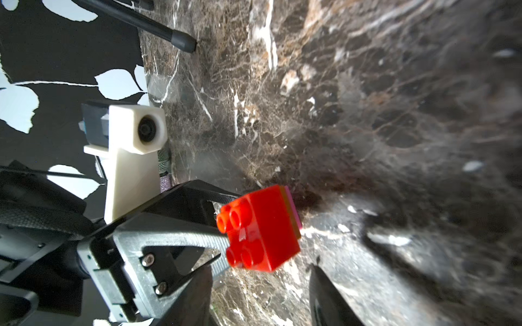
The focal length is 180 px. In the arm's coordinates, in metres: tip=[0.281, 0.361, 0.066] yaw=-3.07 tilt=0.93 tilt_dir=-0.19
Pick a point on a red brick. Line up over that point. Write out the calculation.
Red brick: at (263, 228)
Where the gripper would land: (318, 235)
Offset right in the image ≈ -0.003 m
Offset up in the image ≈ 0.020 m
Image right, in the arm's axes = (cos(yaw), sin(yaw)) = (cos(-3.07), sin(-3.07)) = (-0.997, -0.072)
Image up, in the arm's axes = (-sin(yaw), cos(yaw)) = (0.072, -0.997)
Move = offset right * image right + offset up * image up = -0.003 * (-0.997, -0.072) + 0.020 * (0.072, -0.997) = (0.004, -0.020) m
Target = tip + move = (0.281, 0.361) + (0.004, -0.020) = (0.285, 0.341) m
Length of the move = sqrt(0.004^2 + (-0.020)^2) = 0.02040 m
Already lined up (within 0.02 m)? 0.02040 >= 0.02, so no
